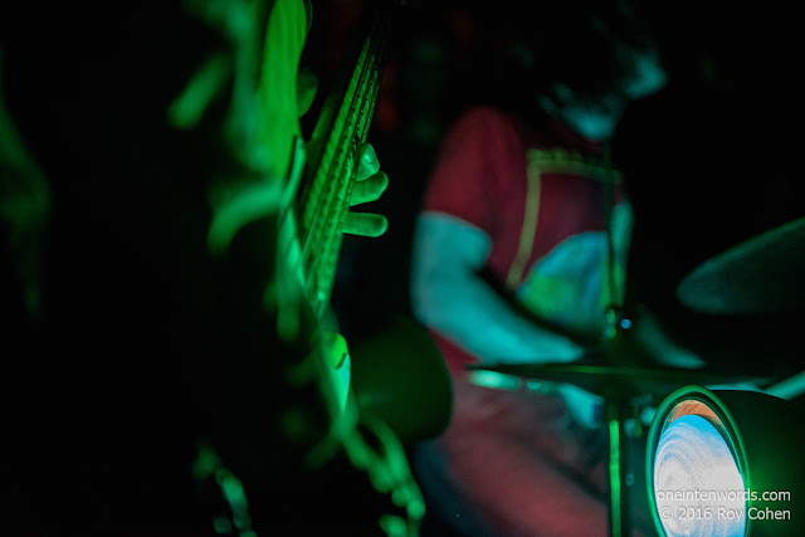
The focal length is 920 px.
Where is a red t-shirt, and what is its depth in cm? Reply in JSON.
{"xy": [525, 205], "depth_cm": 168.6}
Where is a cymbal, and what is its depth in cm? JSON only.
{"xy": [619, 377], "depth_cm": 127.4}
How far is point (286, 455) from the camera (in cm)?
88.7
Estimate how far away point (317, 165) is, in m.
0.955
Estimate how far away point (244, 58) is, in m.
0.815
